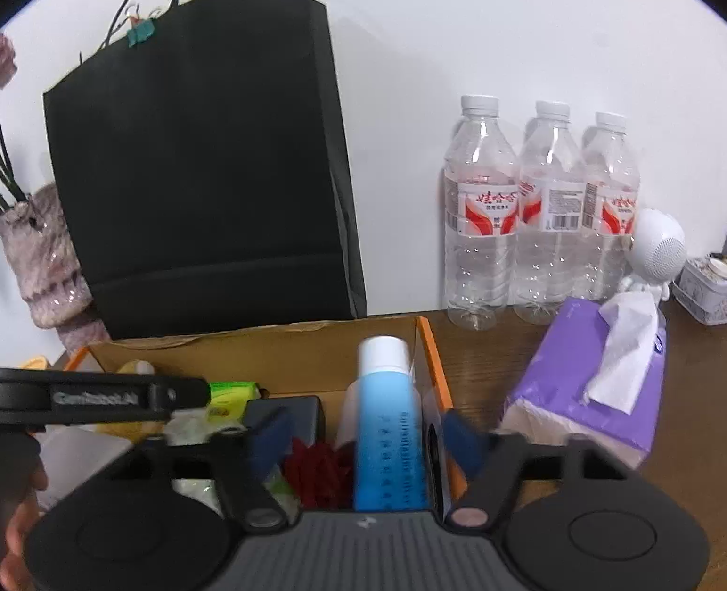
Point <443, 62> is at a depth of 10.0 inches.
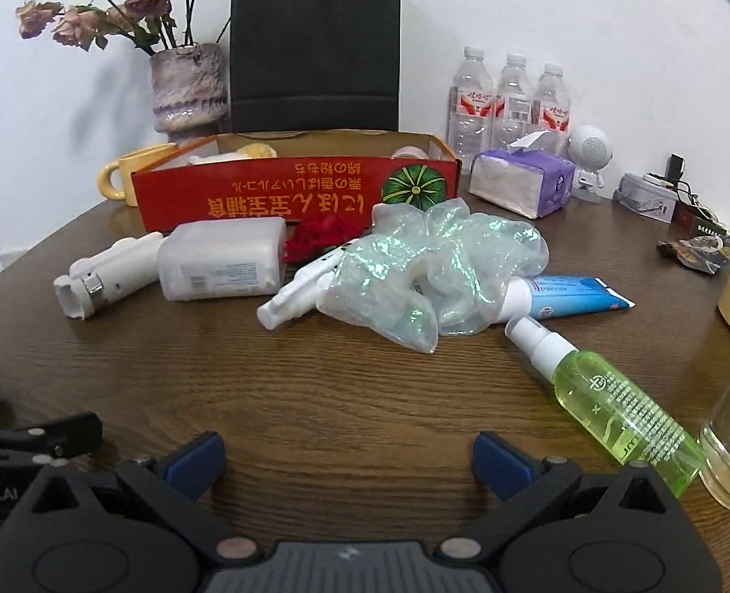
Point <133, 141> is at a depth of 25.6 inches.
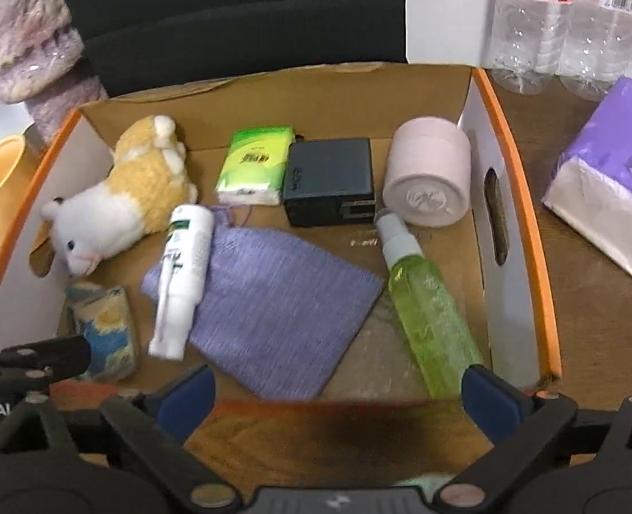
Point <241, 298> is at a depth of 9.9 inches.
